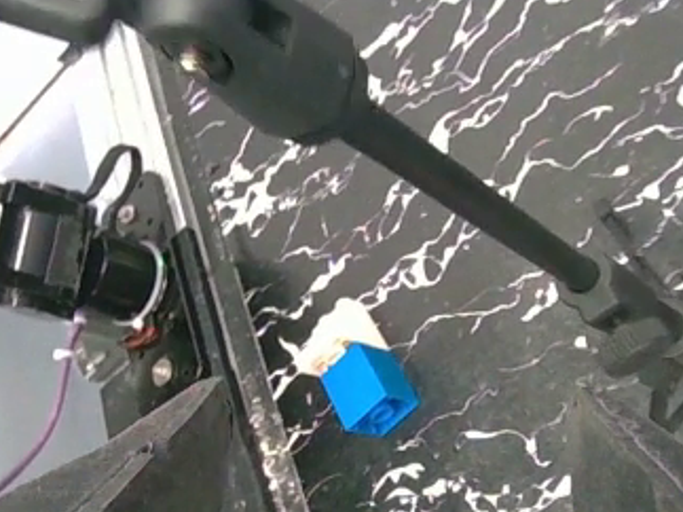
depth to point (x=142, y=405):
24.3 inches
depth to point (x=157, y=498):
4.2 inches
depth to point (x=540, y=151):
17.9 inches
